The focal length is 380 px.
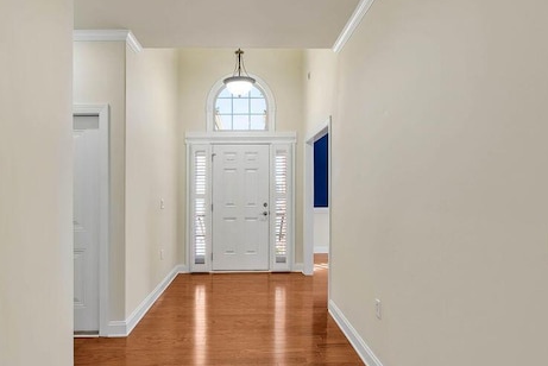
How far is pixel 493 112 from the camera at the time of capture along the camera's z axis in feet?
4.48

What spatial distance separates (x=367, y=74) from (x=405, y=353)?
187cm

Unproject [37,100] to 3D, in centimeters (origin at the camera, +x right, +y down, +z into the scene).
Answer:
(-118, -41, 182)

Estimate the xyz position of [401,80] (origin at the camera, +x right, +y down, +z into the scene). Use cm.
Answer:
(71, -58, 221)

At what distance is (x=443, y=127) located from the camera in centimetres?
172

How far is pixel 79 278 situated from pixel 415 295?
2626 millimetres

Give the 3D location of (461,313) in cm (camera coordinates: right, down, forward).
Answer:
(75, 53, 154)

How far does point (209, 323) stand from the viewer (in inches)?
134

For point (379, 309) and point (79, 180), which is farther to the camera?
point (79, 180)

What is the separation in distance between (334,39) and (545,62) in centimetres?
257

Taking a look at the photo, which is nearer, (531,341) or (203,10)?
(531,341)

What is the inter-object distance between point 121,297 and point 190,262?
261 cm

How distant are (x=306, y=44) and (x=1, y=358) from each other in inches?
129

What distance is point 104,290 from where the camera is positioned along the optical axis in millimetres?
3014

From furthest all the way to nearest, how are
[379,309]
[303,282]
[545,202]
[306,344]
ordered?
[303,282] → [306,344] → [379,309] → [545,202]

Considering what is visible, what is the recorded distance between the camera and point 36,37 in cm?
181

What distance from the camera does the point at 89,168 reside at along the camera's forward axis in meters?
3.09

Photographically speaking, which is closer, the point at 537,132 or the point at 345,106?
the point at 537,132

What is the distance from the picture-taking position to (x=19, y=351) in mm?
1605

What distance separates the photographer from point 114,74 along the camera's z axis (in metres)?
3.10

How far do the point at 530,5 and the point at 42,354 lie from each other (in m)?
2.47

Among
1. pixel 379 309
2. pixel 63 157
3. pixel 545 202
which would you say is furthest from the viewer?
pixel 379 309

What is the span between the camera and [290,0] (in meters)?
2.76
